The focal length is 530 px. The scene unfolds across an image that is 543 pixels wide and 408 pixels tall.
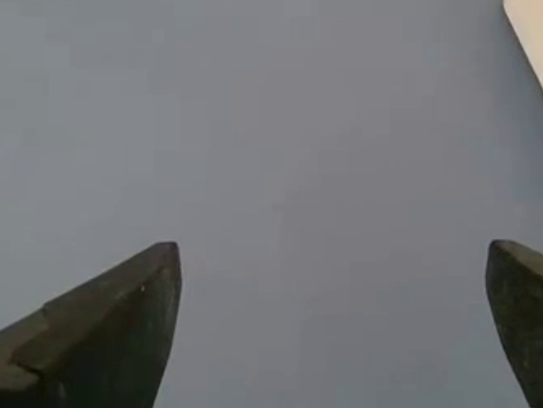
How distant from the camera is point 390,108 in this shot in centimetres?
21.7

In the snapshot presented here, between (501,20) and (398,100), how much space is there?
2.37 inches

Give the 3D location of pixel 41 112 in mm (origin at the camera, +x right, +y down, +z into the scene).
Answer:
(-110, -44, 253)

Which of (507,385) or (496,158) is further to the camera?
(496,158)

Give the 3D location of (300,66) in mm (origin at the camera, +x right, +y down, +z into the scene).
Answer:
(13, -62, 235)

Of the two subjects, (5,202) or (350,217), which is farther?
(5,202)

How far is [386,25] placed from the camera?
23.5 cm

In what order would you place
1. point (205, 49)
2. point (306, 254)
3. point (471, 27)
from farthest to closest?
point (205, 49) > point (471, 27) > point (306, 254)

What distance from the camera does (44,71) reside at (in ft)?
0.867

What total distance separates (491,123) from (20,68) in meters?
0.227

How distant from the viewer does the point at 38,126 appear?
0.250 m

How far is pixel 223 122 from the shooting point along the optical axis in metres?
0.231

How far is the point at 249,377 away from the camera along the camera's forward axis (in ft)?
0.609

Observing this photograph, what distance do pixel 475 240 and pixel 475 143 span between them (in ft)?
0.131

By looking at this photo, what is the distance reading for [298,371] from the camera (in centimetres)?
18.3

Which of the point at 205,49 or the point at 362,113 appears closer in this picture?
the point at 362,113

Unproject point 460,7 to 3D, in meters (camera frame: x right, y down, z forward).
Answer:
(0.085, -0.088, 0.231)

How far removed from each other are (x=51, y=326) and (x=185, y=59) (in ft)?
0.650

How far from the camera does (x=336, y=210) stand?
0.668ft

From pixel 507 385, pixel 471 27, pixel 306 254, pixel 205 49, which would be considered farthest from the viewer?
pixel 205 49

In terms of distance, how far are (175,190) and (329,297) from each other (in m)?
0.078

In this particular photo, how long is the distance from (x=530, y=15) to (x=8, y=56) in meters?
0.248

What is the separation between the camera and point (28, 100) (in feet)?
0.846
